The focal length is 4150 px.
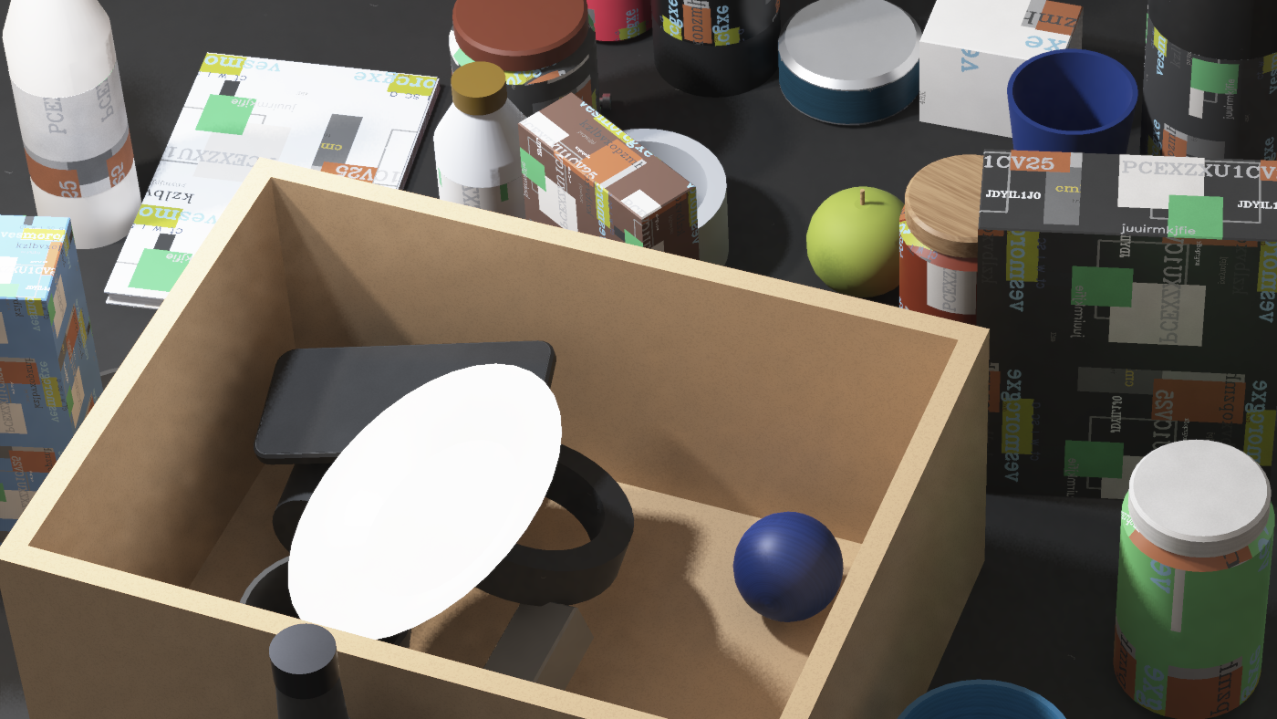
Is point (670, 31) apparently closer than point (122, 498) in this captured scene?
No

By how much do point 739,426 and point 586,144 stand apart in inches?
6.58

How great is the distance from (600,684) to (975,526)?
0.686ft

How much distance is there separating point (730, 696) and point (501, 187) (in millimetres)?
338

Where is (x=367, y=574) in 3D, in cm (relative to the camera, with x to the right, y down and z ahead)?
(-13.5, 10.7, 206.9)

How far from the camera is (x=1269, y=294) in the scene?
6.845ft

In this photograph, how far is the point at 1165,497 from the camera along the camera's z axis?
201.7 centimetres

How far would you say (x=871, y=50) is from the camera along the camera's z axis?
7.932ft

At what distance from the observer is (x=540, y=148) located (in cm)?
217.2

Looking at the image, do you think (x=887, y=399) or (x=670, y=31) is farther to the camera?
(x=670, y=31)

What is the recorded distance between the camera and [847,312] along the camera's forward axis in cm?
207.0

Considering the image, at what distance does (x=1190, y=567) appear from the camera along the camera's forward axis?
6.592 feet

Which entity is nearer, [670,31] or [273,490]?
[273,490]

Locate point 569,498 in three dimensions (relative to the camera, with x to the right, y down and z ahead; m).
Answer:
(-0.036, 0.072, 2.144)

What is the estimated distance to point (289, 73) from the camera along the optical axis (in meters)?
2.465

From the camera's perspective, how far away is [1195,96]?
7.349ft

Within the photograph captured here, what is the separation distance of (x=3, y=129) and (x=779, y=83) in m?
0.460

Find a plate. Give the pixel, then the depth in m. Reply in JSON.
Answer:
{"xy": [425, 501], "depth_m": 2.078}

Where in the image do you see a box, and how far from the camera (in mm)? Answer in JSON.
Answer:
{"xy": [1124, 313], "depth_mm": 2107}
